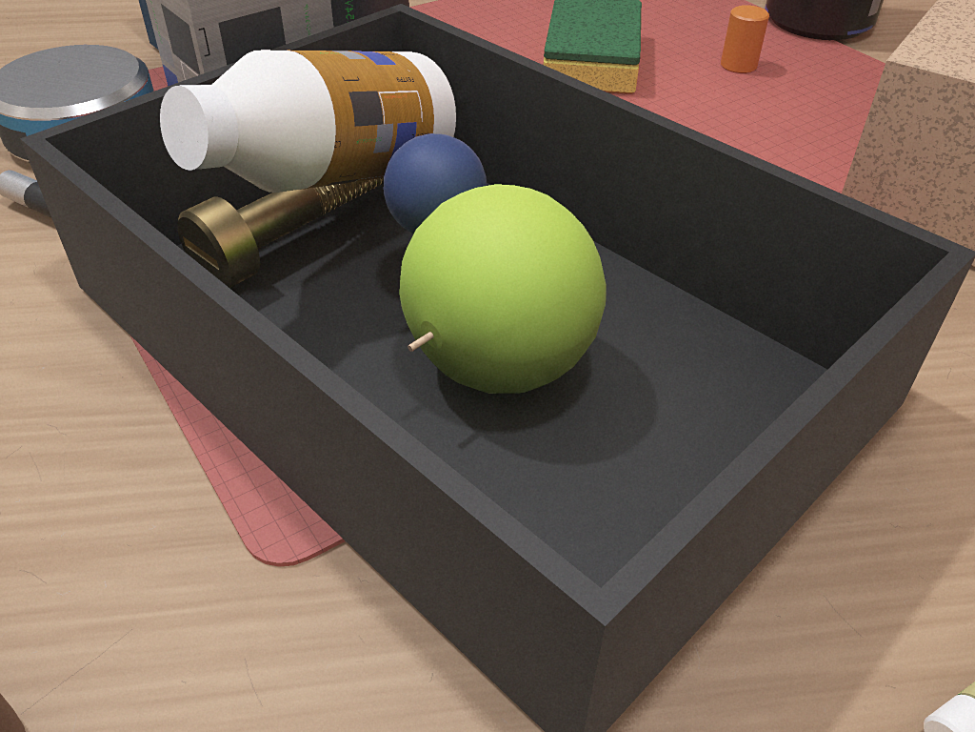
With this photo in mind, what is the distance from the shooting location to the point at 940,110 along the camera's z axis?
0.38 m

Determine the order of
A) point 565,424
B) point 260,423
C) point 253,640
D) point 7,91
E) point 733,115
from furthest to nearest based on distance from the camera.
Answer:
point 733,115
point 7,91
point 565,424
point 260,423
point 253,640

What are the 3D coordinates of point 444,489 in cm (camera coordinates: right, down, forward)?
(-1.1, 3.1, 22.1)

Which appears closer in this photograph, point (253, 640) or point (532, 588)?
point (532, 588)

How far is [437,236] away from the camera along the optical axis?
30.3 centimetres

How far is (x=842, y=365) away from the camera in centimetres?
25.5

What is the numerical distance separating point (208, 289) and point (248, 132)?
0.08 m

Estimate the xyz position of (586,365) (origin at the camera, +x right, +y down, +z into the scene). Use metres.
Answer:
(0.041, 0.000, 0.358)

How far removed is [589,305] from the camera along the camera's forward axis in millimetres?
307

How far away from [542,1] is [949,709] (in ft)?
1.81

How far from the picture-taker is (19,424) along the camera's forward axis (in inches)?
13.33

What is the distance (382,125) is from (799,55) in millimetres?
355

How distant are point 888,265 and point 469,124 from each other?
0.723ft

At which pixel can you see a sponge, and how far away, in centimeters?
(596, 42), 53.5 centimeters

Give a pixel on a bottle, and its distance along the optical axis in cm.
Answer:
(308,116), 32.9 cm

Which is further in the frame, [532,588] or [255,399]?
[255,399]

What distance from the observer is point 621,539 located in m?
0.30

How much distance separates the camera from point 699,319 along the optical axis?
1.247ft

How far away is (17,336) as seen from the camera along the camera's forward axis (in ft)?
1.23
